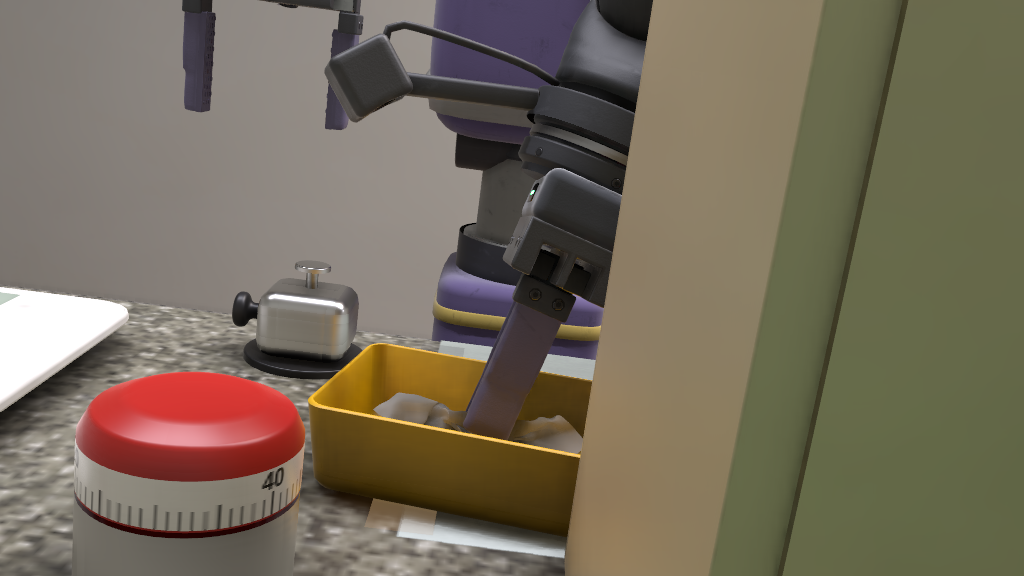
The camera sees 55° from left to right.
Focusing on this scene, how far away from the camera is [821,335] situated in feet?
0.408

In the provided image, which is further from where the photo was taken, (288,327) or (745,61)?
(288,327)

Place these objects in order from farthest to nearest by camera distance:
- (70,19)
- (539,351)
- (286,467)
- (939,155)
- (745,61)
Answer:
1. (70,19)
2. (539,351)
3. (286,467)
4. (745,61)
5. (939,155)

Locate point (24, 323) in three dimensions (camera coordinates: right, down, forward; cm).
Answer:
(-22.2, 1.6, 44.8)

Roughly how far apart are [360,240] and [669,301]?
2.539 meters

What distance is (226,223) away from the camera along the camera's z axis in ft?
8.794

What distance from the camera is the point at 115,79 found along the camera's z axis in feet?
8.498

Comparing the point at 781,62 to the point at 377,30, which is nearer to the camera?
the point at 781,62

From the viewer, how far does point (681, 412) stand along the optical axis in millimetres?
167

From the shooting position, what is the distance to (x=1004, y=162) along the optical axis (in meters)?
0.117

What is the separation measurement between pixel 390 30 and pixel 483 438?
153mm

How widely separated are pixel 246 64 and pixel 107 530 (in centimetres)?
248.3

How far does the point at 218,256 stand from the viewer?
8.866 ft

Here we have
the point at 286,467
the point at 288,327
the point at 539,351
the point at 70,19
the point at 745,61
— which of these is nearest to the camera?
the point at 745,61

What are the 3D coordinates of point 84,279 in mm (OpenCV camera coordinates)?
(-1182, -23, 2719)

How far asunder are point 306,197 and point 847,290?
2.623 metres

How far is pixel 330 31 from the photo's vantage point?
2559 mm

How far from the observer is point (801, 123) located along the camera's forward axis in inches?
4.66

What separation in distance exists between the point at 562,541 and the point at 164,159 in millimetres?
2516

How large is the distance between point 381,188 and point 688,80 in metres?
2.489

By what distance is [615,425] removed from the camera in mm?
251

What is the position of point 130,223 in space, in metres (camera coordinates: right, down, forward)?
(-1.040, -0.176, 2.681)

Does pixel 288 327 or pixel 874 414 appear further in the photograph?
pixel 288 327
